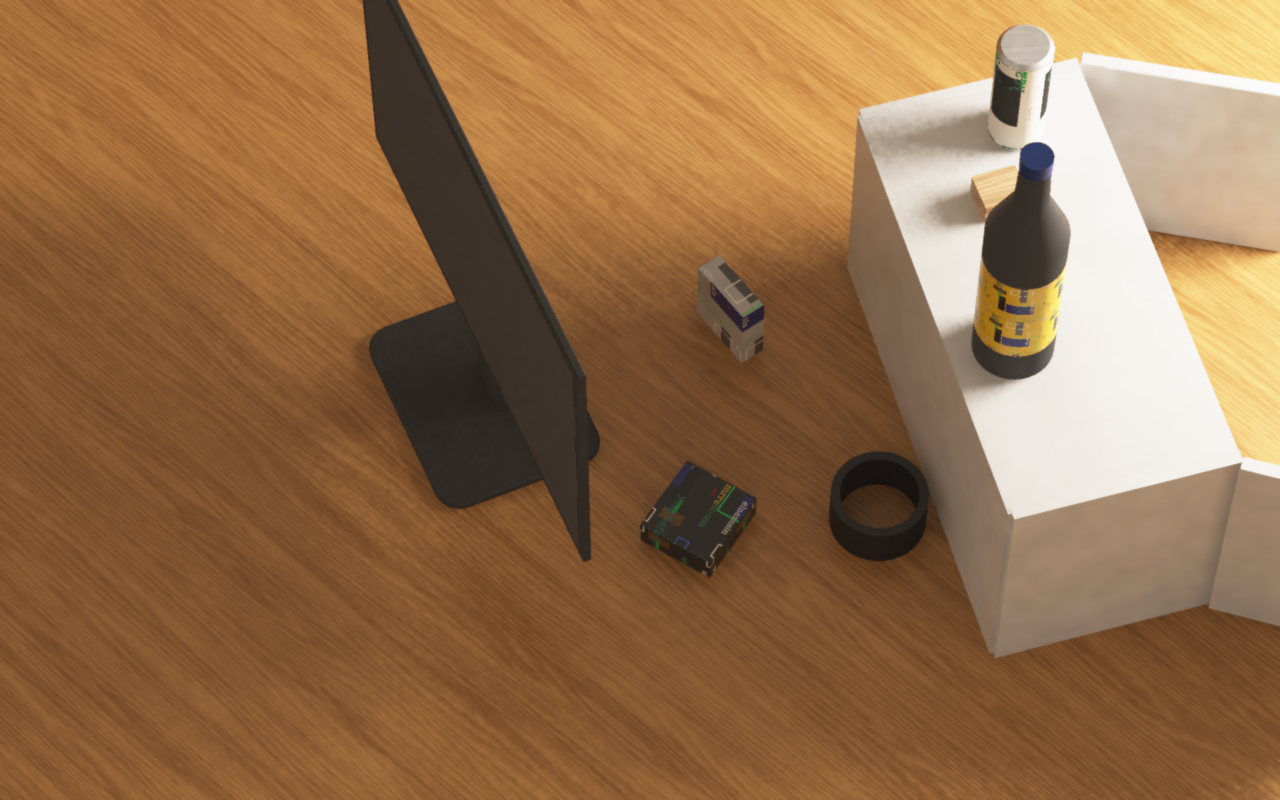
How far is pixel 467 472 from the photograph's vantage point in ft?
13.726

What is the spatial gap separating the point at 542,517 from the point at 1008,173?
560 mm

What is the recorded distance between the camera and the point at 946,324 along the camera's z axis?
3.972 meters

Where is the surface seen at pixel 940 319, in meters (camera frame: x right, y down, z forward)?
(0.275, -0.074, 3.975)

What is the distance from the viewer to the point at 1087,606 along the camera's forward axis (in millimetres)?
4050

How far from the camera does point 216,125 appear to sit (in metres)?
4.410

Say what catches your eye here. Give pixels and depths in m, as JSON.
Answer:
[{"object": "can", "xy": [1020, 86], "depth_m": 3.982}]

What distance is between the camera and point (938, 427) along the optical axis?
4.072 meters

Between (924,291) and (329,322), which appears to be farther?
(329,322)

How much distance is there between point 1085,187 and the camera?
4.051m

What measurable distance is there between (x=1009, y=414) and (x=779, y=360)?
0.395m

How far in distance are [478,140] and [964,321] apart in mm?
655

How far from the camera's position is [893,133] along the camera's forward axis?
13.397 feet

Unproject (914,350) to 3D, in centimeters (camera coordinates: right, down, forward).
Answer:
(25.9, -4.7, 409.5)

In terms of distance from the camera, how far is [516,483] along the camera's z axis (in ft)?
13.704

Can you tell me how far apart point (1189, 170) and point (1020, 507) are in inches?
20.62
